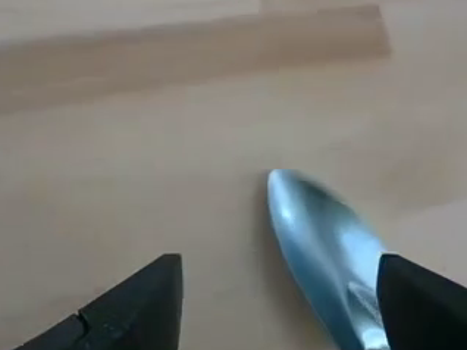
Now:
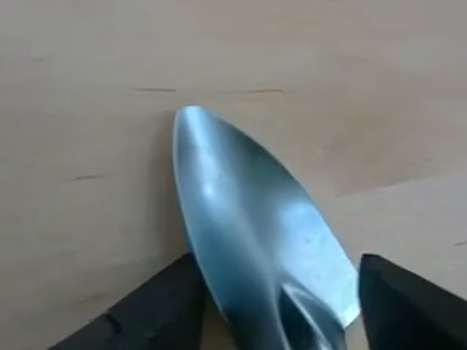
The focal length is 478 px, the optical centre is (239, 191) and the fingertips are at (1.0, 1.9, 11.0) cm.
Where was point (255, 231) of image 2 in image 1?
[326, 250]
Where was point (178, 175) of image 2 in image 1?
[273, 217]
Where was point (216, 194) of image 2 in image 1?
[300, 224]
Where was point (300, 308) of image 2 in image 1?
[359, 297]
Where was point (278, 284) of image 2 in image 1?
[344, 283]
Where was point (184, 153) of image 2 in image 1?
[279, 198]
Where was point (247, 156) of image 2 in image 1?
[321, 197]
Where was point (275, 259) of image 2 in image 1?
[341, 267]
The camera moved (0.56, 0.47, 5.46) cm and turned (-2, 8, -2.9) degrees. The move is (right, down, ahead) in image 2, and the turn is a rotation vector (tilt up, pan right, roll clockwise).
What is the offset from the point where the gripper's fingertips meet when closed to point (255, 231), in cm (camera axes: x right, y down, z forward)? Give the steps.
Match in image 1: (326, 250)
Lens distortion: too large to triangulate
Estimated depth ≈ 9.6 cm
Right of the camera = (x − centre x) × depth ÷ focal length = (255 − 239) × 9.6 ÷ 478 = 0.3 cm
Down from the camera = (y − centre y) × depth ÷ focal length = (231 − 191) × 9.6 ÷ 478 = 0.8 cm
Offset = (right, down, depth) − fingertips = (0.3, 0.8, 9.6) − (1.0, 1.9, 11.0) = (-0.7, -1.1, -1.4) cm
Between the fingers? maybe
